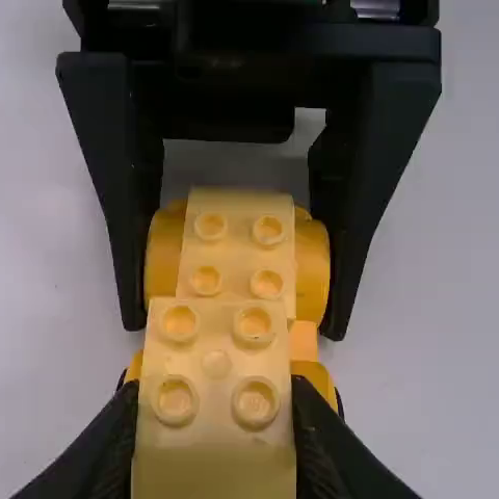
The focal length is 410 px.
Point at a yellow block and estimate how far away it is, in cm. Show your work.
Position in the image: (215, 410)
Endpoints: (138, 398), (290, 398)
Apparent size = 290 - 138 = 152 px
Real size ≈ 3.2 cm
Depth = focal length * real size / apparent size = 410 * 3.2 / 152 = 8.6 cm
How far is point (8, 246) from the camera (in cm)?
15.7
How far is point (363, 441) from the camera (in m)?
0.127
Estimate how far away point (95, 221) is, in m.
0.162
